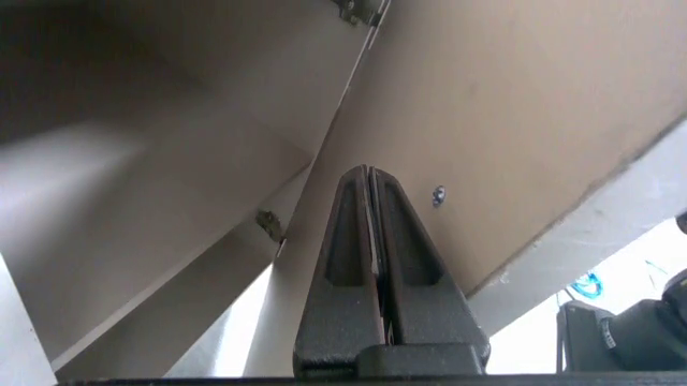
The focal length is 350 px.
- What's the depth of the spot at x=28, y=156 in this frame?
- 34 centimetres.
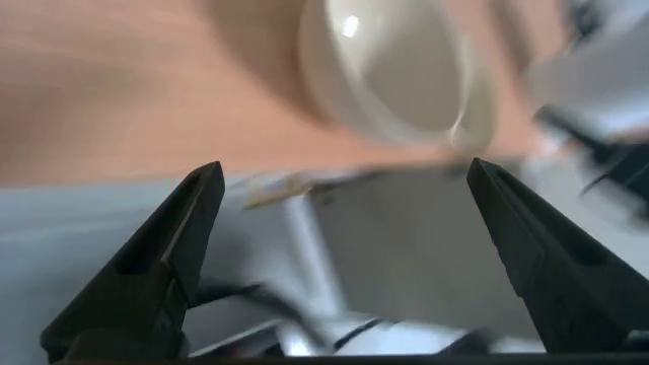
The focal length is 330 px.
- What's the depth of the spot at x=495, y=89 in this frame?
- 42 centimetres.
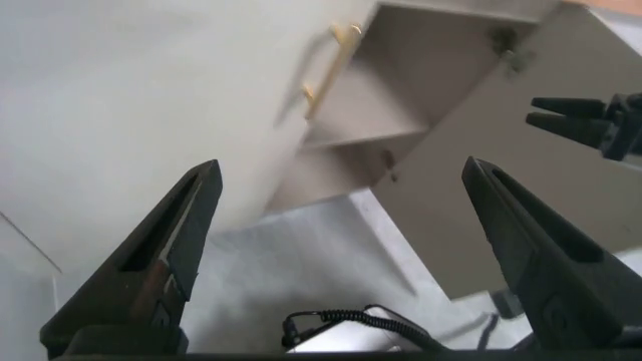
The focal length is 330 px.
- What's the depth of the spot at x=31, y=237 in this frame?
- 49 centimetres.
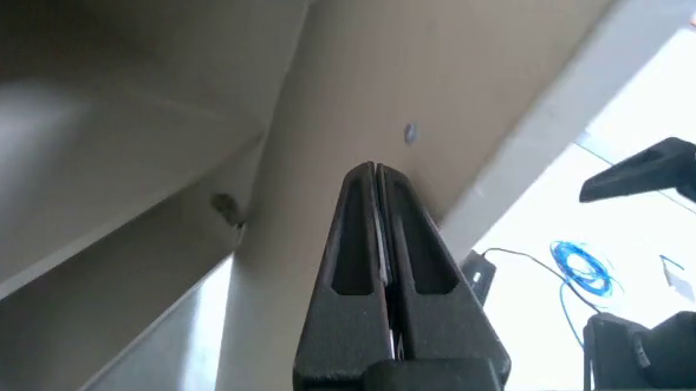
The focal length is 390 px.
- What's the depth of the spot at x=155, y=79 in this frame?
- 51 centimetres.
